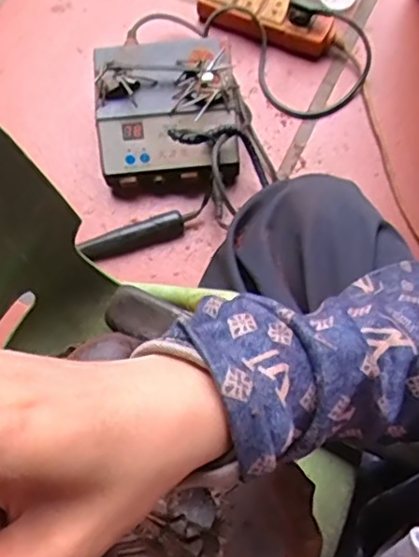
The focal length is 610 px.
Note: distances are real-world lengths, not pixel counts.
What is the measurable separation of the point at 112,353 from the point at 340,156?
559 mm

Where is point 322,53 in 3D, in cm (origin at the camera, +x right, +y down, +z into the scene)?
(14.9, -29.7, 82.9)

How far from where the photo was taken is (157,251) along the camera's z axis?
0.781 metres

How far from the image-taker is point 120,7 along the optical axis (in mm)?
881

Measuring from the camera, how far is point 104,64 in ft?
2.443

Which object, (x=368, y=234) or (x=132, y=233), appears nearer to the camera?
(x=368, y=234)

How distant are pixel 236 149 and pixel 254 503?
51.4 cm

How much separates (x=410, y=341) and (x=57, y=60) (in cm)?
73.9

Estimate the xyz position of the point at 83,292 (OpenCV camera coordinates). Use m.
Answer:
(-0.100, 0.011, 0.485)

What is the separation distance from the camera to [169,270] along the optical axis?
30.34 inches

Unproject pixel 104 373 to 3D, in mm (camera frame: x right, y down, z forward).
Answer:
(-37, 33, 210)

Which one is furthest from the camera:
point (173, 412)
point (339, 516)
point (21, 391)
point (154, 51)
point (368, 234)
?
point (154, 51)

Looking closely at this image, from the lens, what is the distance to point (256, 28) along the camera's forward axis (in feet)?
2.712

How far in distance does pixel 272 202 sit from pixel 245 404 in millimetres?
377

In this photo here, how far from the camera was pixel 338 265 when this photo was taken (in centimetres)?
52.8

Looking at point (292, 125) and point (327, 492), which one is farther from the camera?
point (292, 125)

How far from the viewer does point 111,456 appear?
0.188 m

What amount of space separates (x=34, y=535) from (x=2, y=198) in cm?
22.7

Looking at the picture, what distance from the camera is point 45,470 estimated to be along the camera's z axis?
0.571 feet

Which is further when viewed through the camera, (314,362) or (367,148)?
(367,148)

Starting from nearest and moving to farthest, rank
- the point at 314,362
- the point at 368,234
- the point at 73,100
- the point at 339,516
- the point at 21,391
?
the point at 21,391
the point at 314,362
the point at 339,516
the point at 368,234
the point at 73,100

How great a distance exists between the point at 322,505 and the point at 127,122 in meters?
0.502

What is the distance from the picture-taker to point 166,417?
0.205 metres
